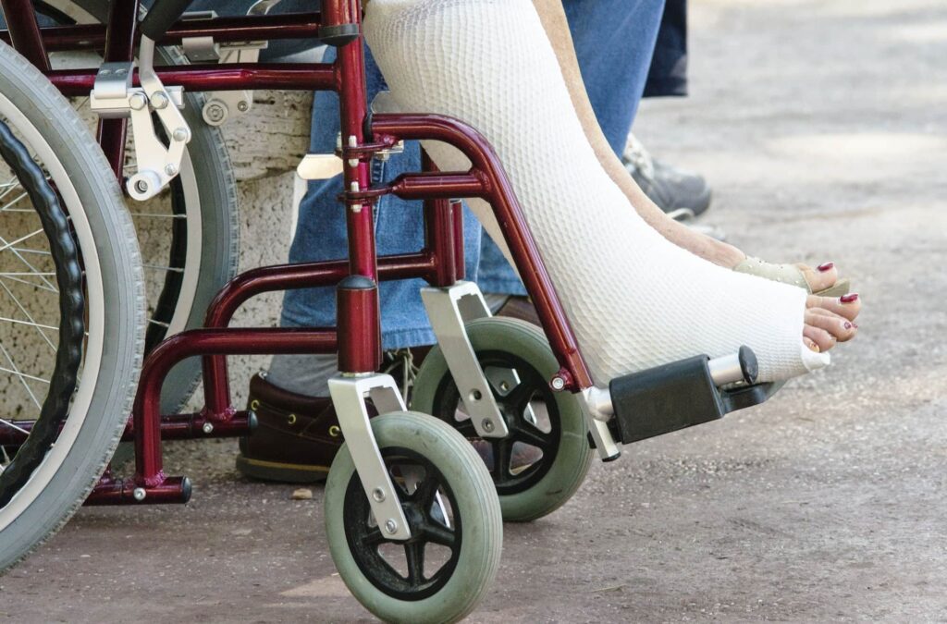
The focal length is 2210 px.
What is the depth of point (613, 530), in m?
1.941
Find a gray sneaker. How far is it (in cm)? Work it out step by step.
Position in the image: (667, 183)
Endpoints: (624, 152), (705, 211)
Size in pixels = √((705 - 624)² + (211 - 152)²) = 100 px
Actual size ≈ 14.0 cm
Depth = focal length · actual size / size in pixels = 2210 · 14.0 / 100 = 309.4 cm
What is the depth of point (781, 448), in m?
2.154
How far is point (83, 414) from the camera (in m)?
1.679
